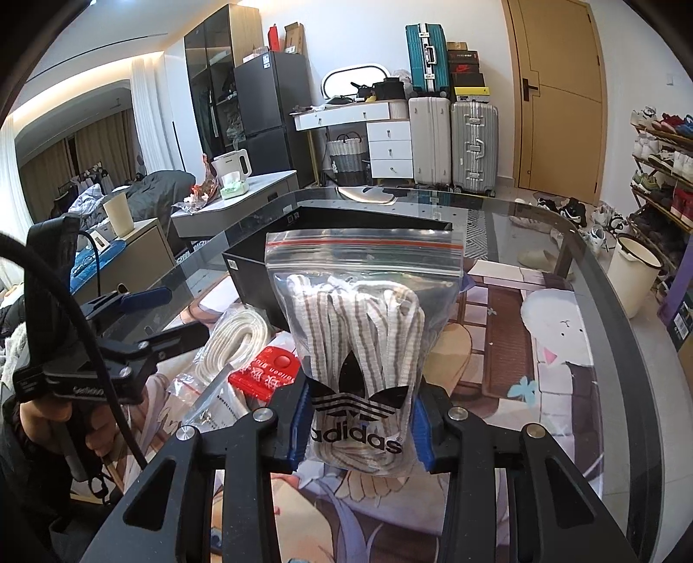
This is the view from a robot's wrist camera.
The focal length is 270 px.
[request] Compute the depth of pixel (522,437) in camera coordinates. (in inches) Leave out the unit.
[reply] 2.5
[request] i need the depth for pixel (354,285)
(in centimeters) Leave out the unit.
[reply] 10.0
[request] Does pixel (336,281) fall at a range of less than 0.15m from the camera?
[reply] yes
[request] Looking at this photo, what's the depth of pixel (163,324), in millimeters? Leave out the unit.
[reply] 272
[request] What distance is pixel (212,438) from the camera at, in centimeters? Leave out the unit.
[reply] 6.7
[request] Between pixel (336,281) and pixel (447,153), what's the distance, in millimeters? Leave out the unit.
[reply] 2013
